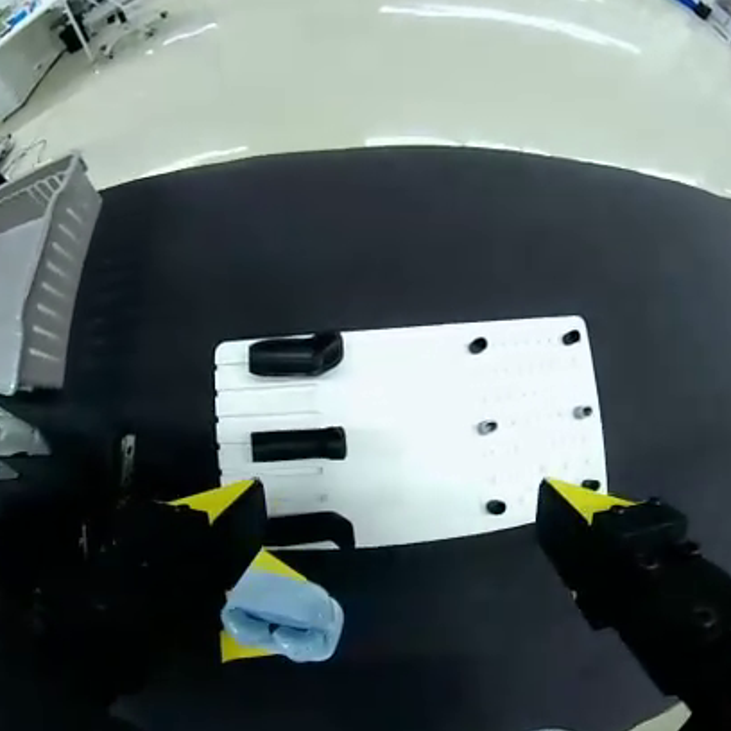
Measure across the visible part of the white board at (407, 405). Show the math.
True size ≈ 15.6 cm
Endpoints: (401, 327), (418, 540)
Apparent size = √((418 - 401)² + (540 - 327)²) = 214 px
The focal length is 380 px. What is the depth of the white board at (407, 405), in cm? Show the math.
Depth = focal length × true size / apparent size = 380 × 15.6 / 214 = 27.7 cm
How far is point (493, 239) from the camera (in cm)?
31.2
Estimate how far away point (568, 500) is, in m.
0.087
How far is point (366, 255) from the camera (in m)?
0.297
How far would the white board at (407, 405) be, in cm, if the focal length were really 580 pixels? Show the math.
Depth = focal length × true size / apparent size = 580 × 15.6 / 214 = 42.3 cm
